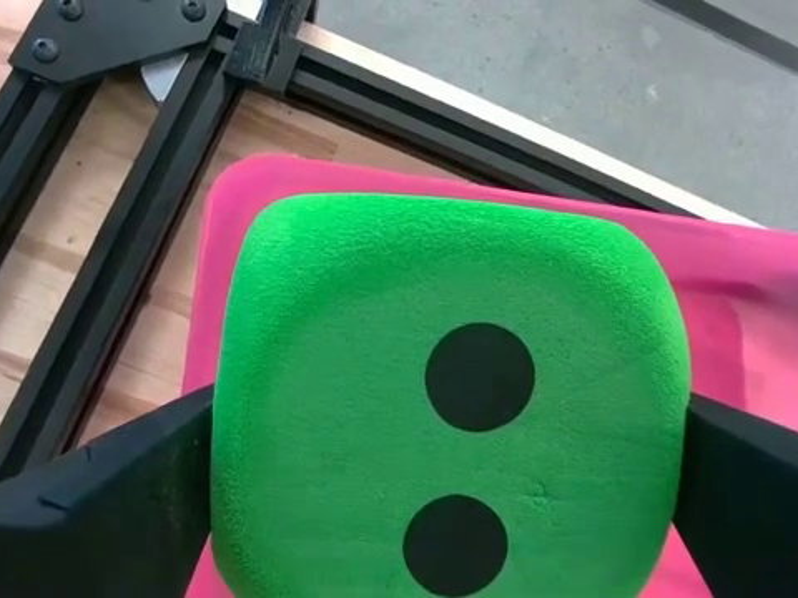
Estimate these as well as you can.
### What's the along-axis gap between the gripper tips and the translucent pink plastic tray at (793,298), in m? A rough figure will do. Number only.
0.12

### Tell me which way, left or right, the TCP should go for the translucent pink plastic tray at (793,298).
right

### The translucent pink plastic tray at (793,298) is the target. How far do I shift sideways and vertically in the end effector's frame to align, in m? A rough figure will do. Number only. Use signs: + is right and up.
(0.17, -0.02)

